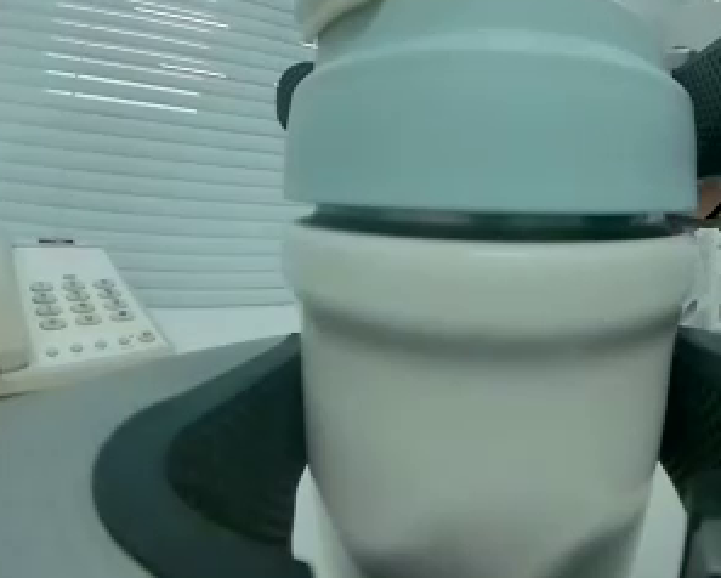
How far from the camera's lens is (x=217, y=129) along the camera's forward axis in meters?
0.461

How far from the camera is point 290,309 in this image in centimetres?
53.9

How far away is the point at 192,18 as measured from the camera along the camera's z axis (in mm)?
404

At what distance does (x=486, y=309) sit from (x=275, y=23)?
558 mm

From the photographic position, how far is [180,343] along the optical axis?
424 mm

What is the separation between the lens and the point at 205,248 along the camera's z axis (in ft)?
1.633

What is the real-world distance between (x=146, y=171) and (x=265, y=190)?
15.5 cm

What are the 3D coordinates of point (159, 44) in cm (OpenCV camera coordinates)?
(-28.2, -28.4, 40.2)

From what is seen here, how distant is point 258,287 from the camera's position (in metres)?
0.536

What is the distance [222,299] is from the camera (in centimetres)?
52.2

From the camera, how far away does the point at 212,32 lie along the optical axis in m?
0.419

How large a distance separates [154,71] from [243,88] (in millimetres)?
119

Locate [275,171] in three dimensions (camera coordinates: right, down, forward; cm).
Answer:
(-12.2, -15.5, 50.1)
